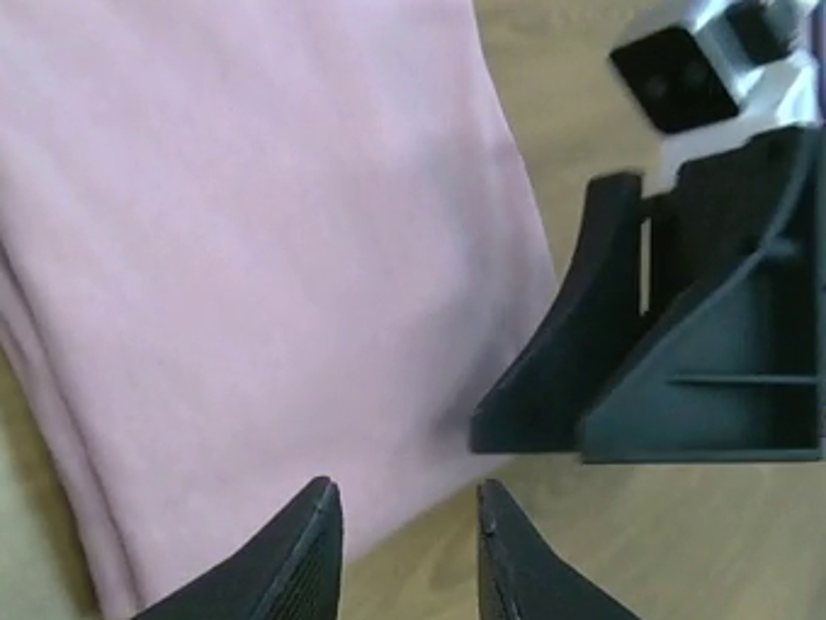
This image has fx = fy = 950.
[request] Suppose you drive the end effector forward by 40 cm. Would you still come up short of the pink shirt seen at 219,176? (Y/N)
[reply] N.
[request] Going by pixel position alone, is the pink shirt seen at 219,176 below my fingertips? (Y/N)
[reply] N.
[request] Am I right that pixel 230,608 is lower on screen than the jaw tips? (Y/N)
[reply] Y.
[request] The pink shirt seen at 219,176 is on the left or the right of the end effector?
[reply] Going by the photo, left.
